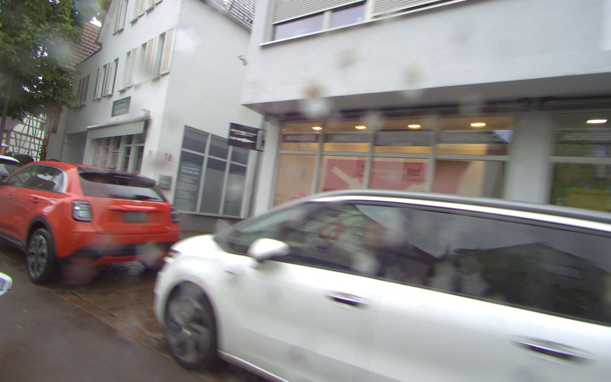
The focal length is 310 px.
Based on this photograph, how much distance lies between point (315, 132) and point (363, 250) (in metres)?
4.79

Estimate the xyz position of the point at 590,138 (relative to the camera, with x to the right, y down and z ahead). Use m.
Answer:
(3.92, -0.80, 4.34)

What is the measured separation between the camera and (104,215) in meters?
4.02

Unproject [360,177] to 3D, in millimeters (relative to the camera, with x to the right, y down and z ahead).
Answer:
(1220, -493, 7147)

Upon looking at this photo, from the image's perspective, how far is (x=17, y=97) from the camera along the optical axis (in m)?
11.8

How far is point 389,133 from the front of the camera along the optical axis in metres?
5.93

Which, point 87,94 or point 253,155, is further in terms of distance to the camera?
point 87,94

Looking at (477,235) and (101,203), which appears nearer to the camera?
(477,235)

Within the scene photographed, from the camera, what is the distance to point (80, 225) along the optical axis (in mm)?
3819

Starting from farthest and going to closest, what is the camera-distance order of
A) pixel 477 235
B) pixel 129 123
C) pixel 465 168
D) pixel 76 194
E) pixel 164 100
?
pixel 129 123 → pixel 164 100 → pixel 465 168 → pixel 76 194 → pixel 477 235

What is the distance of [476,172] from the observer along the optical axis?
5.88 m

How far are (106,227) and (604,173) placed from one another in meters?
9.50

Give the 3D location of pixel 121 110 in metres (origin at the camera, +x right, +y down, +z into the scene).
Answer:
(-6.94, -3.21, 11.75)

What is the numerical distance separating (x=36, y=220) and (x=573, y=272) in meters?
5.25

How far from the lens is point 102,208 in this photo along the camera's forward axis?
13.2ft

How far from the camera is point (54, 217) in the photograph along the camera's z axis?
3.84 metres

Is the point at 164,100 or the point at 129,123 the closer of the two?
the point at 164,100

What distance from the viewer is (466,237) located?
1.80 m

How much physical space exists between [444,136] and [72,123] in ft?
60.4

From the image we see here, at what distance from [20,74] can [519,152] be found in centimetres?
1570

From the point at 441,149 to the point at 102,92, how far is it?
47.4 feet

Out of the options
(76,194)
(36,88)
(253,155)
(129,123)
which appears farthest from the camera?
(36,88)

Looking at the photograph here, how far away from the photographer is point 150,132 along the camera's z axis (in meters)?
9.78
